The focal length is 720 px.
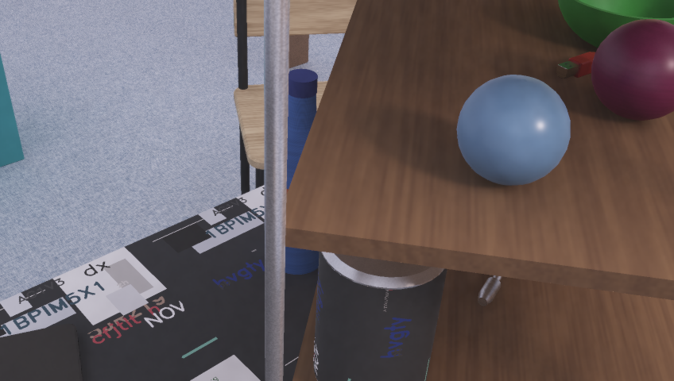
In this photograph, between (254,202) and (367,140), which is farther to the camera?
(254,202)

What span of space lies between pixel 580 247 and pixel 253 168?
2.290 metres

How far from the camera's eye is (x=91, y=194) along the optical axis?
2.388 m

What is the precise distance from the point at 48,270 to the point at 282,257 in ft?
6.358

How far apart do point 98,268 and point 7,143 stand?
74.51 inches

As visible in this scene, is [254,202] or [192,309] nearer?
[192,309]

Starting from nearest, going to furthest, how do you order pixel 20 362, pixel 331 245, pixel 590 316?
pixel 331 245 < pixel 590 316 < pixel 20 362

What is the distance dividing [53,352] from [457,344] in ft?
1.312

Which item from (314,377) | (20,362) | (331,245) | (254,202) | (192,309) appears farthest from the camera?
(254,202)

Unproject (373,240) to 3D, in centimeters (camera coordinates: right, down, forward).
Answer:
(1.6, 2.2, 31.6)

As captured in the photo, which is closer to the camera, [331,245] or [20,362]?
[331,245]

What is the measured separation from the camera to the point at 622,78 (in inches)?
15.38

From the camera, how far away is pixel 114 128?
2746mm

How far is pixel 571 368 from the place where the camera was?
481 millimetres

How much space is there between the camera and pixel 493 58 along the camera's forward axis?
0.482 m

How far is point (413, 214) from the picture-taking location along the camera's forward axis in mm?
332

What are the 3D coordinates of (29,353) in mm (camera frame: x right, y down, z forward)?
(-289, 154, 678)

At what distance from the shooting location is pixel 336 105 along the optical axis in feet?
1.360

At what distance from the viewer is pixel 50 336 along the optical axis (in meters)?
0.697

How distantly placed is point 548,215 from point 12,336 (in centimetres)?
56.0

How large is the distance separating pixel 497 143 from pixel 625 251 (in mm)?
73

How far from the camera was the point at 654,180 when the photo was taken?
36.7 centimetres

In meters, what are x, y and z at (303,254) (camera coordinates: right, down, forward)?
(-0.037, 0.070, 0.792)
